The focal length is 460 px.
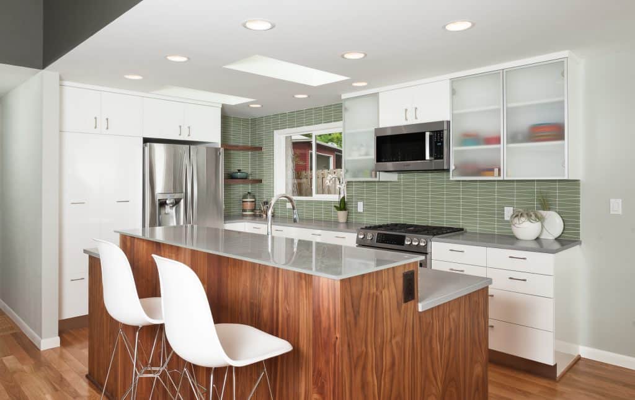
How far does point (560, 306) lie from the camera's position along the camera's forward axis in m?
3.19

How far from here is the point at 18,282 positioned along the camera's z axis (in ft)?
14.5

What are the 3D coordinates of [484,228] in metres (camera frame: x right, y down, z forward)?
(1.45, 0.25, 3.98)

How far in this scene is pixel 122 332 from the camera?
101 inches

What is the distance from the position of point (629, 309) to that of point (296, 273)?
285 cm

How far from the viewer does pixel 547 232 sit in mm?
3594

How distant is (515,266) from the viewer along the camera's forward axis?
3219 millimetres

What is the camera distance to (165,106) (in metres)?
4.77

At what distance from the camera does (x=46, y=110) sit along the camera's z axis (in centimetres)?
379

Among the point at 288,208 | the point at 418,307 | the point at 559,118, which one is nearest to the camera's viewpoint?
the point at 418,307

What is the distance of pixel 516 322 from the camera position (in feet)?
10.6

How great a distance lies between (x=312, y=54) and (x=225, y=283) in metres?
1.77

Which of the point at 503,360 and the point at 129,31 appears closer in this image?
the point at 129,31

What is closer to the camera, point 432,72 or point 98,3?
point 98,3

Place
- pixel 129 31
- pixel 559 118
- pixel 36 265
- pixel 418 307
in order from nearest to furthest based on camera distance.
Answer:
pixel 418 307, pixel 129 31, pixel 559 118, pixel 36 265

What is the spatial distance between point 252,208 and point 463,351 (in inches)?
168

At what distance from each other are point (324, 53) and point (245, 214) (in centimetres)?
324

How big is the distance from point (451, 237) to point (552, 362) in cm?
110

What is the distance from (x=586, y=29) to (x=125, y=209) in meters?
4.04

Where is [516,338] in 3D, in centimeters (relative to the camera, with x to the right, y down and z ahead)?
(141, 98, 324)

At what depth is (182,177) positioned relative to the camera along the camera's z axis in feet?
15.6

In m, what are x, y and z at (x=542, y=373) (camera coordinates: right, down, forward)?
(1.56, 1.20, 3.16)

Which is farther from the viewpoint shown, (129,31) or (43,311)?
(43,311)
